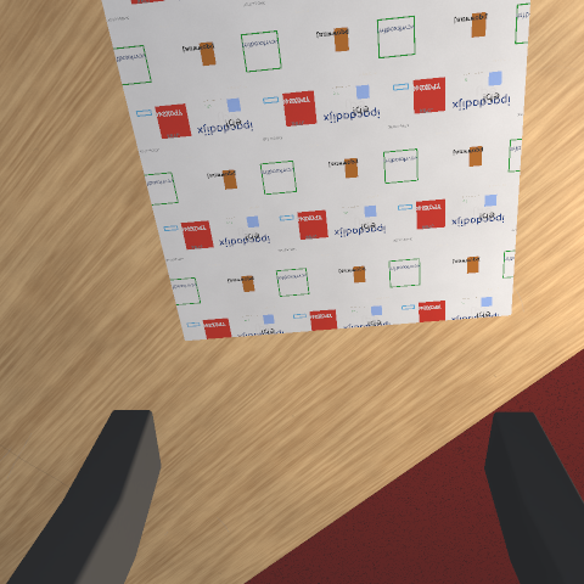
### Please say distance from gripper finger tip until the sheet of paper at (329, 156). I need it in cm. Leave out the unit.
27.7

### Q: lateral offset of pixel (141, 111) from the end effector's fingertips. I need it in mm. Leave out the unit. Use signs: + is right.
-97

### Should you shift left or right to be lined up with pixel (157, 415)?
left

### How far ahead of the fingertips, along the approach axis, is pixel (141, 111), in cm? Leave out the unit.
27.3

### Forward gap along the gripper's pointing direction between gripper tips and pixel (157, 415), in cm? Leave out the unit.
27.4

